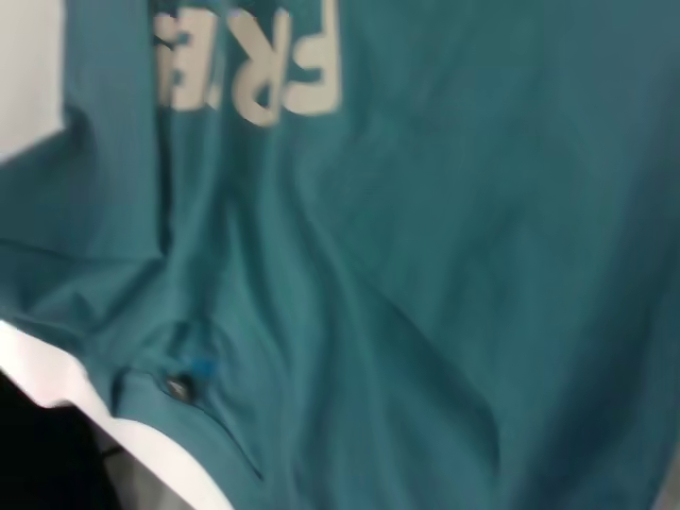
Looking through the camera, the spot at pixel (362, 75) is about 267 millimeters away.
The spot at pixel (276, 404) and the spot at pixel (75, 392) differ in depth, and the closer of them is the spot at pixel (276, 404).
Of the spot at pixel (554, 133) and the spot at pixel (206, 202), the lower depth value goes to the spot at pixel (554, 133).
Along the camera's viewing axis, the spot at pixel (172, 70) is 359 millimeters out.
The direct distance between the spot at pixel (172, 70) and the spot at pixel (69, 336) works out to 184 millimeters.
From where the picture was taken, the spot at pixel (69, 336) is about 418 millimeters away.
